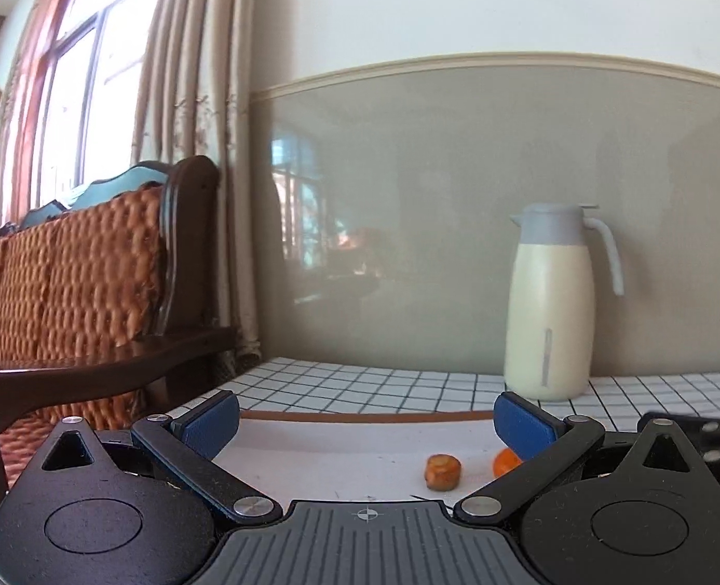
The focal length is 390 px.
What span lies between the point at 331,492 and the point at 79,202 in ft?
3.278

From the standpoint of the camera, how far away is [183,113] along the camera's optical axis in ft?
2.380

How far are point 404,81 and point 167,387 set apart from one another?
69.1cm

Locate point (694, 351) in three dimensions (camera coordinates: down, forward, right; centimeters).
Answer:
(10.5, 50.7, 61.2)

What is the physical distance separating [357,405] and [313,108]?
571 mm

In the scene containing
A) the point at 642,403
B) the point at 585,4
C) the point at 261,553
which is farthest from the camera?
the point at 585,4

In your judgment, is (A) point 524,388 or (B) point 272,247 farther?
(B) point 272,247

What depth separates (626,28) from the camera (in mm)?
487

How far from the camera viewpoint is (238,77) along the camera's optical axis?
70.4 cm

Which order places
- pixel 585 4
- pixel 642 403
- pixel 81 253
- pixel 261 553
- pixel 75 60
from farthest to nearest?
pixel 75 60, pixel 81 253, pixel 585 4, pixel 642 403, pixel 261 553

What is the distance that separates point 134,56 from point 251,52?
30.85 inches

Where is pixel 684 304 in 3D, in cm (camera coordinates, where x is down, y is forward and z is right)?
(1.8, 51.1, 57.6)

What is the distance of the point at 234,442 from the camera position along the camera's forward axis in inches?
15.05

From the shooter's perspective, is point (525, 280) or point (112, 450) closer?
point (112, 450)

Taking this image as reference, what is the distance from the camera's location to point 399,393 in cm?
55.7

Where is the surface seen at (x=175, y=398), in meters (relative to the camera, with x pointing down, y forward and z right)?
(0.182, 0.599, -0.320)

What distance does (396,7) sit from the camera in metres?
0.647

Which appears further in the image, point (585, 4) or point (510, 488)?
point (585, 4)

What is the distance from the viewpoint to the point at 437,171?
0.652m

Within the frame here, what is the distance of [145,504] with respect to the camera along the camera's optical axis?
55 mm

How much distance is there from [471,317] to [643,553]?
0.636 meters

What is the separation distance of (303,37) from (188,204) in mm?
454

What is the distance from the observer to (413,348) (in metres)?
0.697
